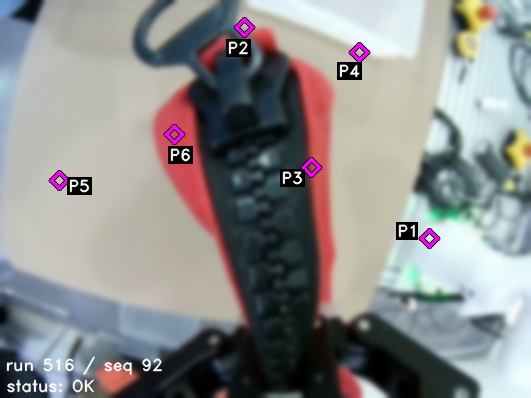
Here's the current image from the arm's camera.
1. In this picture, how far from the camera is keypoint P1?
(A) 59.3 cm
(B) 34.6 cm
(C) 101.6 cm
A
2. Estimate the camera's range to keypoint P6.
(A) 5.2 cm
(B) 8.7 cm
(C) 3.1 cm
B
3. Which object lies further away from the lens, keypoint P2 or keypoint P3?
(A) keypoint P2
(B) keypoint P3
A
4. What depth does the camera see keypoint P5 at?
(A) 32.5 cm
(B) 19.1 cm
A
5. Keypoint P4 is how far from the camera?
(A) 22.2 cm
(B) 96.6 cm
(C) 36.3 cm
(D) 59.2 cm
C
